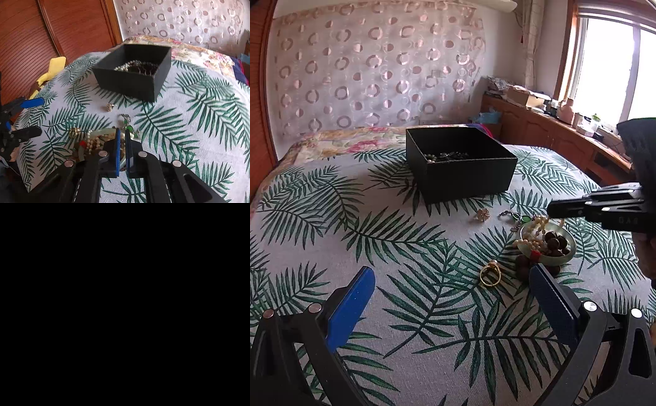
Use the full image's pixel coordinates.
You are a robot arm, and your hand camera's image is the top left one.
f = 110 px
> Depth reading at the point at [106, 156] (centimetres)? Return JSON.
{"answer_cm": 7.5}
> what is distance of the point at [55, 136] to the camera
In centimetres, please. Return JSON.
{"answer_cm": 17.6}
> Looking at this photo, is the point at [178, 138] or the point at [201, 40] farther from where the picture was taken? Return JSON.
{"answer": "point at [201, 40]"}
